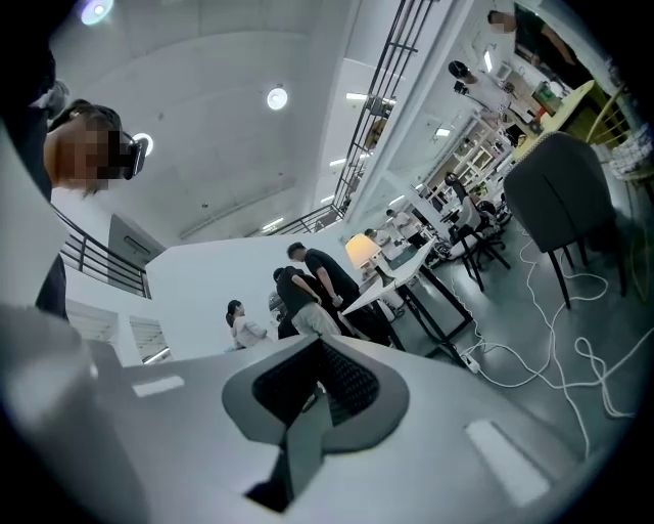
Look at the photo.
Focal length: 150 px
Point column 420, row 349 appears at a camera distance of 1.16 m.
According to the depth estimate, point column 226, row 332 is 2.04 m from the camera.
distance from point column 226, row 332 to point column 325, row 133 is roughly 6.00 m
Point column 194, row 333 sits 1.85 m from the camera.
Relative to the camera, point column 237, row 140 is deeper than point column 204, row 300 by 1.41 m.
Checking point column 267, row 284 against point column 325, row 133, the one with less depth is point column 267, row 284.
